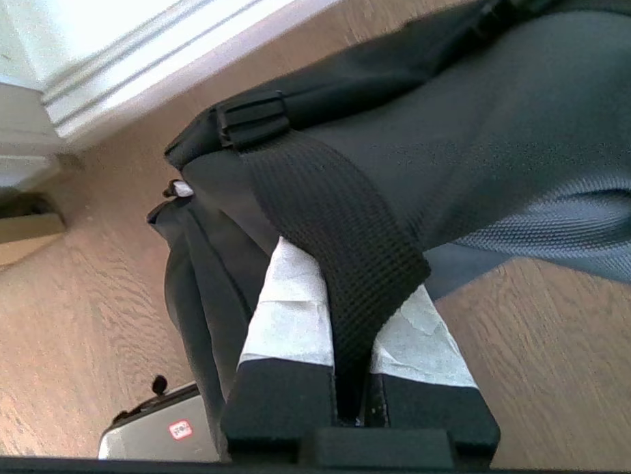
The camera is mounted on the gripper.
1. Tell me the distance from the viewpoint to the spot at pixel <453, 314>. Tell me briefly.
Its depth is about 77.2 cm.
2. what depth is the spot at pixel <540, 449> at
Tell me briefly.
It's roughly 77.3 cm from the lens.
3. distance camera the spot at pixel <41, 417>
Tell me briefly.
Looks like 89.5 cm.
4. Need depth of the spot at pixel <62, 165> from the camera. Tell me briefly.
About 73.4 cm.
